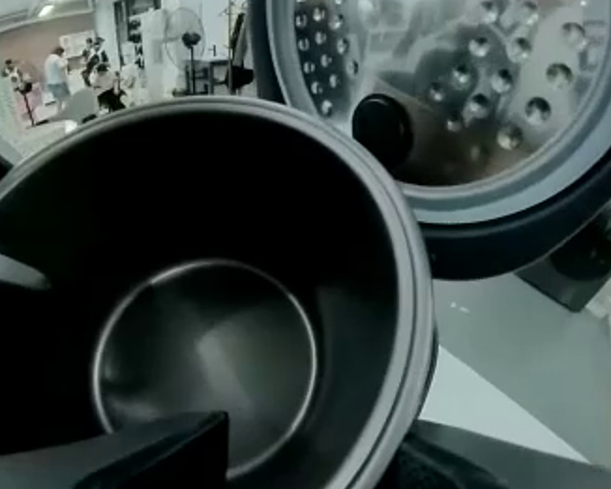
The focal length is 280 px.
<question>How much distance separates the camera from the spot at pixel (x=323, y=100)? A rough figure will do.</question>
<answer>Estimated at 20 cm.</answer>
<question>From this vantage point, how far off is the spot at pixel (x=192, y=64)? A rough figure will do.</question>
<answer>Approximately 345 cm.</answer>
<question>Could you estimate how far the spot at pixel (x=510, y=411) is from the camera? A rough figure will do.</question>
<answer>About 30 cm.</answer>
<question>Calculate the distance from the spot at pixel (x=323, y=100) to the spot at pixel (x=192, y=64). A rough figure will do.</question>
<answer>Best guess: 432 cm.</answer>
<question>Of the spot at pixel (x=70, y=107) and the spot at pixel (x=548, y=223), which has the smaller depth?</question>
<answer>The spot at pixel (x=548, y=223), I think.</answer>
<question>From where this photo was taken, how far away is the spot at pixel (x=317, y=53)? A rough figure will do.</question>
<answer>Maybe 18 cm.</answer>
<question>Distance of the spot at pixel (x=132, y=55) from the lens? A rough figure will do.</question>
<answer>422 cm, roughly.</answer>
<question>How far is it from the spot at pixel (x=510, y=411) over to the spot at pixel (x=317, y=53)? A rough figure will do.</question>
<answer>Somewhere around 47 cm.</answer>
